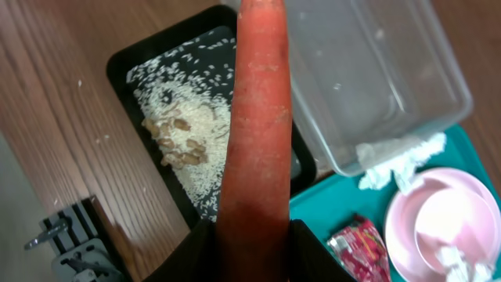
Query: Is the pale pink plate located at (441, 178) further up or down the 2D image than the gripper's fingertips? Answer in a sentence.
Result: In the 2D image, the pale pink plate located at (441, 178) appears further up.
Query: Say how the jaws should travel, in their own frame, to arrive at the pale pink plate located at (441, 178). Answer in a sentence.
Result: The fingertips will meet the pale pink plate located at (441, 178) after a gripper-frame move of 28.3 cm right, 14.3 cm down and 24.3 cm forward.
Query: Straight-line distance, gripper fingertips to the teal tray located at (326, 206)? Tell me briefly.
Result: Around 31.0 cm to the teal tray located at (326, 206).
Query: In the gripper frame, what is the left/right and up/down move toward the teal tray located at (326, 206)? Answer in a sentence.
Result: To center the teal tray located at (326, 206) on the tool axis, the gripper moves 11.1 cm right and 18.1 cm down.
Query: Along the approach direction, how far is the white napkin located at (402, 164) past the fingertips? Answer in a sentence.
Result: The white napkin located at (402, 164) is 23.9 cm ahead.
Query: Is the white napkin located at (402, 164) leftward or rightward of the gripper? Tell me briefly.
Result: The white napkin located at (402, 164)? right.
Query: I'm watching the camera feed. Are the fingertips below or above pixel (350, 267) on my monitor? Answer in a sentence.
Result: The fingertips appear above pixel (350, 267) in the 2D image.
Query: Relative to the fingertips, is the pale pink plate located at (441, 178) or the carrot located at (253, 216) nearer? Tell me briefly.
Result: Looks like the carrot.
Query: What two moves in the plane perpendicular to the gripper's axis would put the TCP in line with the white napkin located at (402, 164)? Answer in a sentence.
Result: The alignment correction needed for the white napkin located at (402, 164) in the tool frame is 21.6 cm right and 11.6 cm down.
